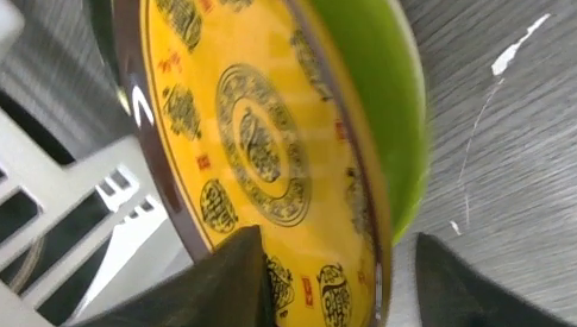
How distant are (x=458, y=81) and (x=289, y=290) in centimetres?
9.5

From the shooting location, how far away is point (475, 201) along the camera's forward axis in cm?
20.7

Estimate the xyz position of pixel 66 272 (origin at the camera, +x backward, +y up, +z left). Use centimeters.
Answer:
(-22.5, -4.6, 9.3)

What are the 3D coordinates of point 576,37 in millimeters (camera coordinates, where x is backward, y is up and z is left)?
(-150, 39, -88)

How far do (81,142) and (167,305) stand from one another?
0.27 metres

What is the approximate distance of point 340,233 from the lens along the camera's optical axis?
0.479ft

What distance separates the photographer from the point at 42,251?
22.8 cm

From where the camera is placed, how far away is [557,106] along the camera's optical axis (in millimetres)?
166

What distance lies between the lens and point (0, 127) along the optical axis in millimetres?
230

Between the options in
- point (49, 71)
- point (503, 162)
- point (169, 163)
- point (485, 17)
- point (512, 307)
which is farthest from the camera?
point (49, 71)

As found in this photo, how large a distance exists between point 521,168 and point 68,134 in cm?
27.0

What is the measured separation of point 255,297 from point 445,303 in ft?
0.18

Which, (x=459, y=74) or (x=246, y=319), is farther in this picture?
(x=459, y=74)

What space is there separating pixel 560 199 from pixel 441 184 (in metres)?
0.05

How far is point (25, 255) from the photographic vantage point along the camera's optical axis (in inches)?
8.79

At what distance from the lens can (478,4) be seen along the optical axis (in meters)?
0.16

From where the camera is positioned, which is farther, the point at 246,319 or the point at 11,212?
the point at 11,212

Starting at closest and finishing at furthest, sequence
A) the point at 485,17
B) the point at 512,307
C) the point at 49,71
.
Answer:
the point at 512,307 < the point at 485,17 < the point at 49,71

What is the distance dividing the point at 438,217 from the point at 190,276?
0.476 feet

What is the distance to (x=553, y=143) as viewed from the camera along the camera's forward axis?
0.570 ft

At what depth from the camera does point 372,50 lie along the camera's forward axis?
14.3cm

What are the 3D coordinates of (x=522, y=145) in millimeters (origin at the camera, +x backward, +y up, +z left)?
(-181, 7, -86)
